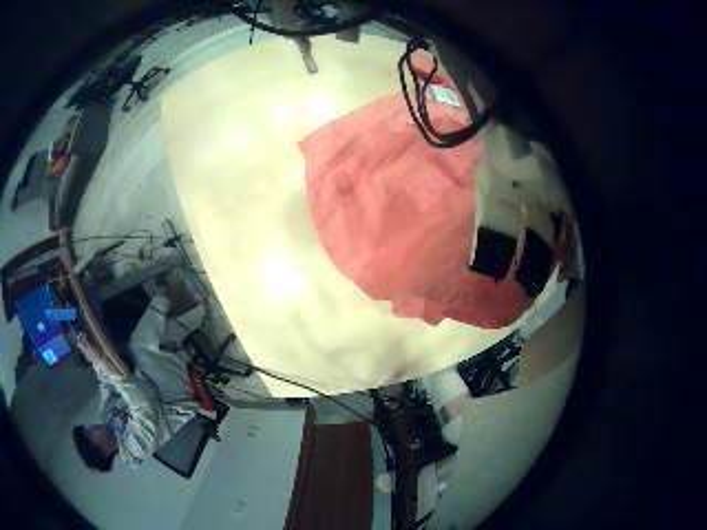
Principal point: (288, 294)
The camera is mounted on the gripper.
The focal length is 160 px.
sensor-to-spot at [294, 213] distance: 20.6 cm
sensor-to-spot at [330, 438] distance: 120.0 cm
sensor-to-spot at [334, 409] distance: 62.9 cm
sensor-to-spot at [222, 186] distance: 20.4 cm
